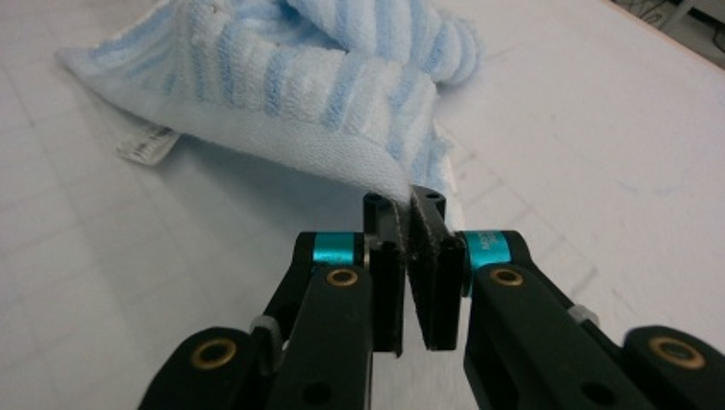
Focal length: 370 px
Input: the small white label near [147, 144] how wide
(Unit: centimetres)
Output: 2.2
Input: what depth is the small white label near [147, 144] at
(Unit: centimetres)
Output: 16.1
